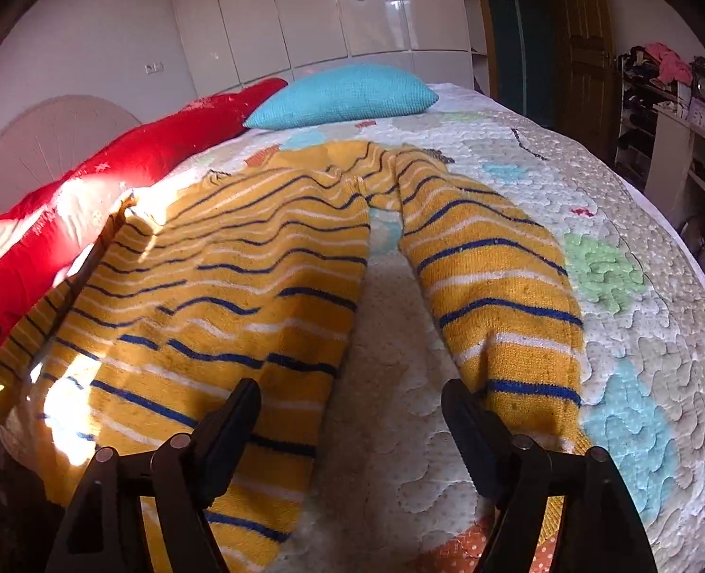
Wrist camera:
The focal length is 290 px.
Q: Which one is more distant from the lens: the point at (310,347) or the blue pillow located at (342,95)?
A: blue pillow located at (342,95)
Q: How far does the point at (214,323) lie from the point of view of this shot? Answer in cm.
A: 17.0
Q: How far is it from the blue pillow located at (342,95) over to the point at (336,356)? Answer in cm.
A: 59.5
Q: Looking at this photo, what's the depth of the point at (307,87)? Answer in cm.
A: 54.9
